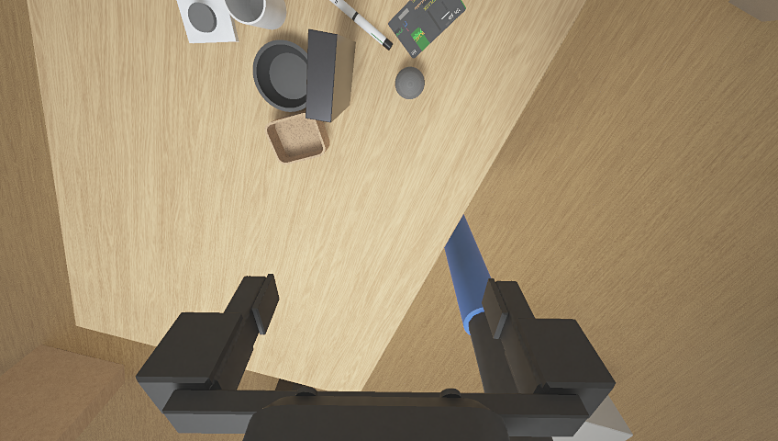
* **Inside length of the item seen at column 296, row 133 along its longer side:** 0.07 metres
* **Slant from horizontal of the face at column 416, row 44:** 0 deg
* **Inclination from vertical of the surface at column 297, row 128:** 90 deg
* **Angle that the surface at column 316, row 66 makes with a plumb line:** 90 deg
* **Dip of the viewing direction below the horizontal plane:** 62 deg
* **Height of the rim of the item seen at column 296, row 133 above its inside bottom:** 0.03 metres
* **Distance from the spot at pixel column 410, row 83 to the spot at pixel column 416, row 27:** 0.07 metres
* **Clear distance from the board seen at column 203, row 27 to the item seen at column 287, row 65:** 0.04 metres
